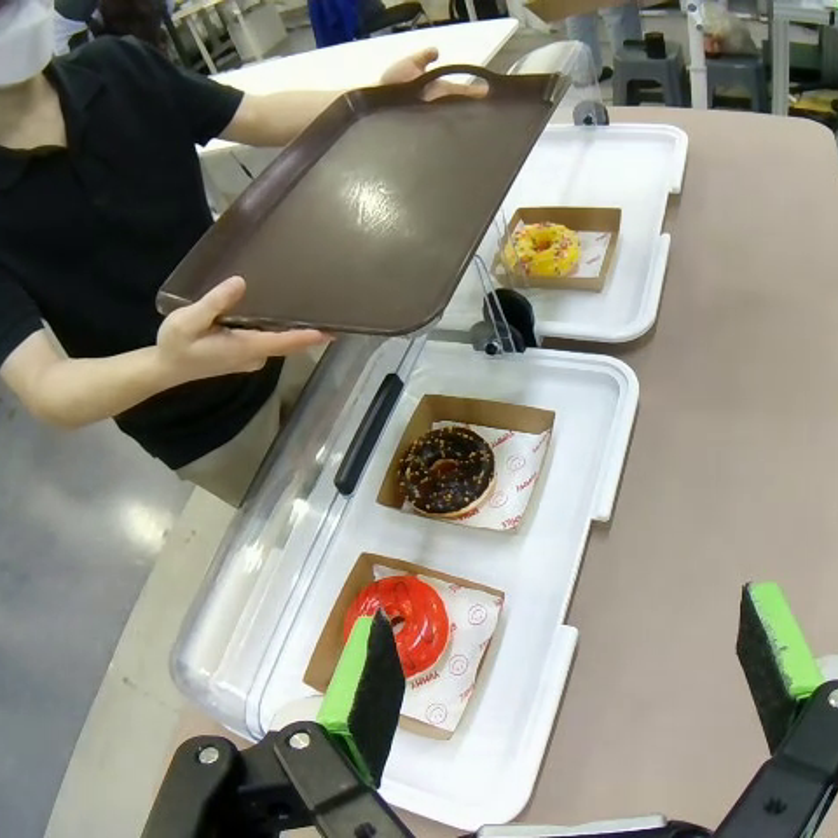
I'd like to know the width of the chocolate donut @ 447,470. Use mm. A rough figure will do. 89 millimeters.
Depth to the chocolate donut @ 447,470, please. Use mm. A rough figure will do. 587 millimeters.
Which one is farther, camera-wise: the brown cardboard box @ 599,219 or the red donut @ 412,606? The brown cardboard box.
